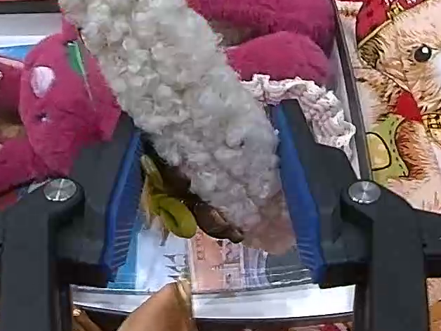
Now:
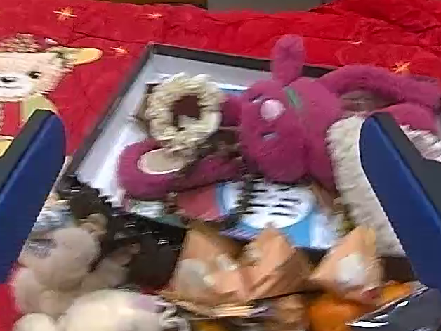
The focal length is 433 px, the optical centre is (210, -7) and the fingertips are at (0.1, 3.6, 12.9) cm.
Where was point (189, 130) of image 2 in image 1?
out of view
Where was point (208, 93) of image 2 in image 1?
out of view
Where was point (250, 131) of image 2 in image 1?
[27, 113]
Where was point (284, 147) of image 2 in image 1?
[62, 133]
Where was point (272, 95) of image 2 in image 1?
[44, 60]
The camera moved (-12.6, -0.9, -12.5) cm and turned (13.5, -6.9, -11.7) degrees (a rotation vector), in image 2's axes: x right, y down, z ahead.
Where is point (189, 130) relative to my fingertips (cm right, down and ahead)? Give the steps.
Match in image 1: out of view, so can't triangulate
Estimated depth ≈ 33.1 cm
Right of the camera ≈ -1.6 cm
Down from the camera ≈ 10.8 cm
Offset = (right, down, depth) - fingertips = (-1.6, 10.8, 33.1) - (0.1, 3.6, 12.9) = (-1.7, 7.2, 20.2) cm
Between the fingers? no
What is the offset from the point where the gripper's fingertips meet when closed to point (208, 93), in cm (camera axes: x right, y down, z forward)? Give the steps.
Match in image 1: out of view, so can't triangulate
Estimated depth ≈ 35.1 cm
Right of the camera ≈ -0.2 cm
Down from the camera ≈ 8.3 cm
Offset = (right, down, depth) - fingertips = (-0.2, 8.3, 35.1) - (0.1, 3.6, 12.9) = (-0.3, 4.7, 22.2) cm
Between the fingers? no
